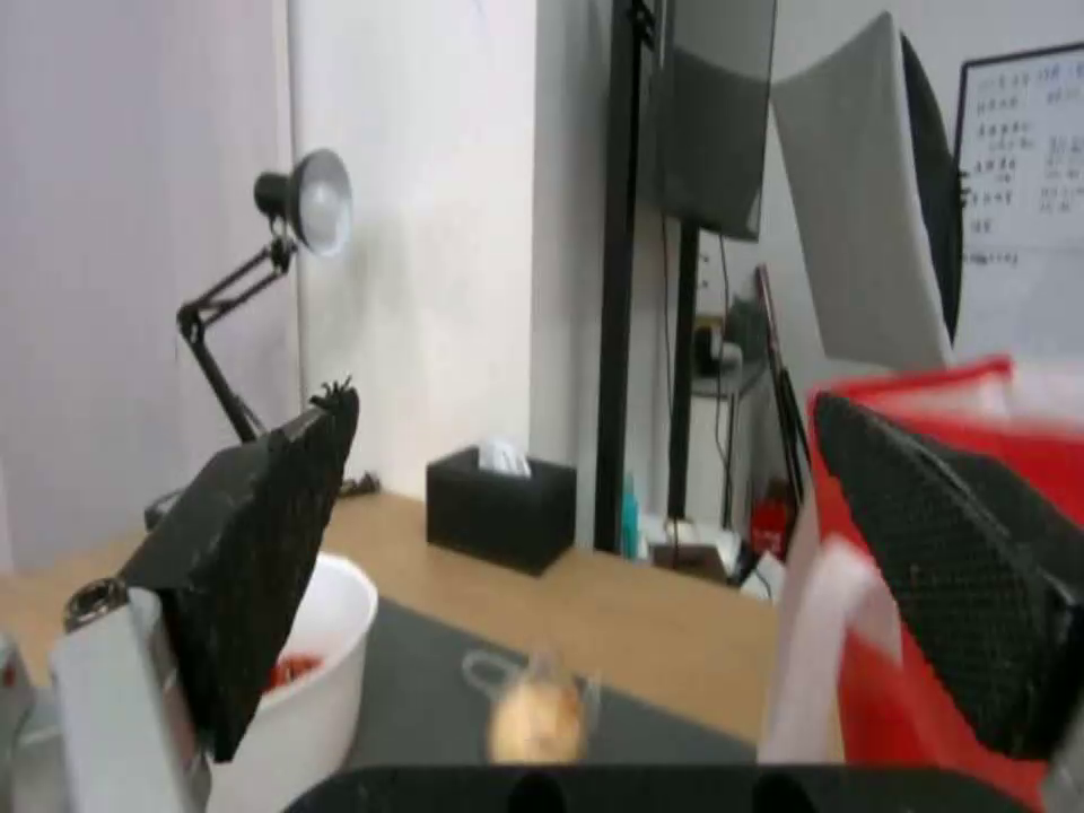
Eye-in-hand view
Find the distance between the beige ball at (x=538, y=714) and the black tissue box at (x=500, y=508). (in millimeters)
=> 360 millimeters
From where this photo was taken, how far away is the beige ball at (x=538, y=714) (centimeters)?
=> 44.1 centimeters
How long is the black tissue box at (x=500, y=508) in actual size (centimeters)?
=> 23.5 centimeters
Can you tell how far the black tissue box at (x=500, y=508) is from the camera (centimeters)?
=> 78.8 centimeters
